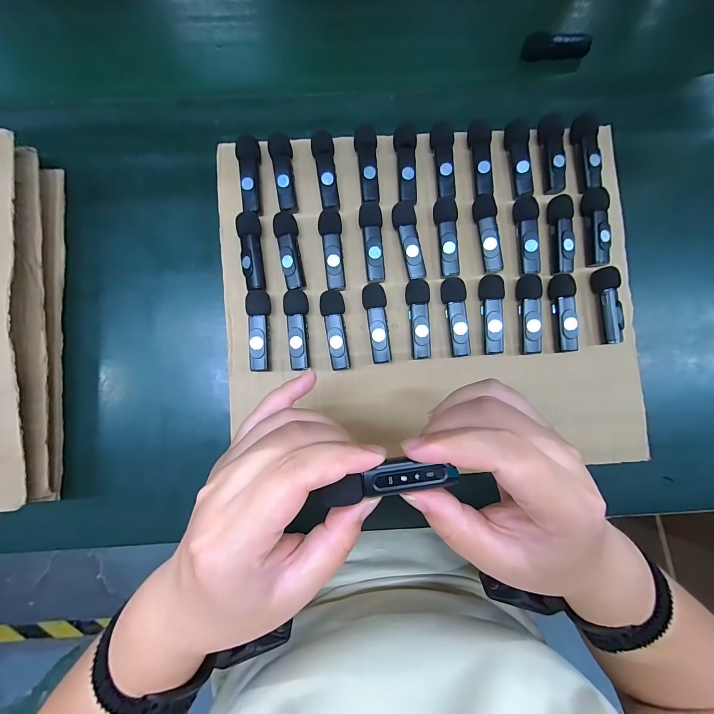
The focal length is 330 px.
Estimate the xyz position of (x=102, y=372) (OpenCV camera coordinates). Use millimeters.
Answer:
(-234, 14, 307)

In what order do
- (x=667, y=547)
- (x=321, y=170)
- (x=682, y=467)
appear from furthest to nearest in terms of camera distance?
(x=667, y=547) → (x=682, y=467) → (x=321, y=170)

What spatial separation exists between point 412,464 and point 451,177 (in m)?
0.24

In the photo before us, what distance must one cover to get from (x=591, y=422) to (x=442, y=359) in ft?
0.45

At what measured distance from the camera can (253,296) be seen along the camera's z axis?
271 millimetres

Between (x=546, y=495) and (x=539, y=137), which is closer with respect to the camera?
(x=546, y=495)

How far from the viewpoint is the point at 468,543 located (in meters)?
0.15

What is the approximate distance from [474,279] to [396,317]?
2.85 inches

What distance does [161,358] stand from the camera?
1.048ft

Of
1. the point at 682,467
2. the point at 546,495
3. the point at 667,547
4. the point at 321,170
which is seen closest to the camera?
the point at 546,495

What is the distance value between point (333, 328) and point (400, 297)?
0.07 metres

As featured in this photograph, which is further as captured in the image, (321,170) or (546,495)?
(321,170)

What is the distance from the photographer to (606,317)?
277mm

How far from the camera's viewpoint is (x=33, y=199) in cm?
28.2

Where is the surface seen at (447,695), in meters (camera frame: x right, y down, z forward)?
(0.048, 0.181, 0.178)

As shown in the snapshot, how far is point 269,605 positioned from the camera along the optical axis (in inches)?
5.60

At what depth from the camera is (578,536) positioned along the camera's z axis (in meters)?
0.14

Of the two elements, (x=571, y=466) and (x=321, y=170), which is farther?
(x=321, y=170)

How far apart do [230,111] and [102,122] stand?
121 mm

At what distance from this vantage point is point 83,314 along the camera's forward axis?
0.30 meters

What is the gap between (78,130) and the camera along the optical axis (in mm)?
310

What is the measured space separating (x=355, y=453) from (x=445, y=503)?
0.168 ft

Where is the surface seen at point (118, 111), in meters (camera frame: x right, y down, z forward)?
(-0.226, -0.233, 0.317)
